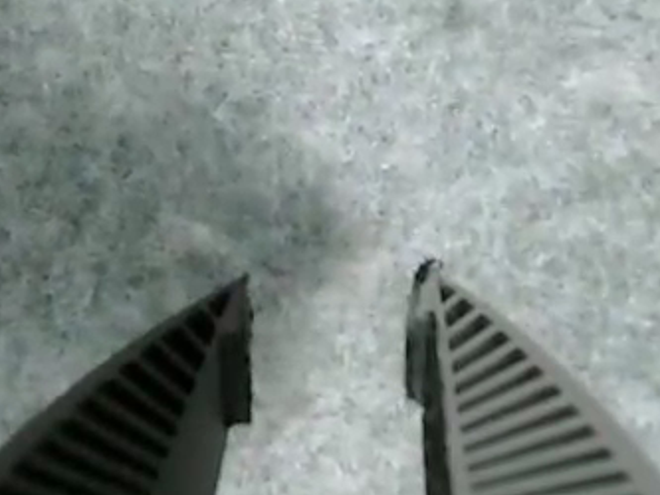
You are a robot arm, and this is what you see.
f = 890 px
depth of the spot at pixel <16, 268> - 15.7 cm
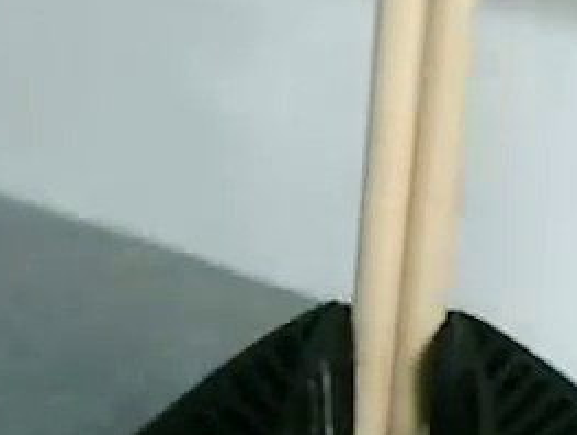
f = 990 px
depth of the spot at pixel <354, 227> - 53.2 cm
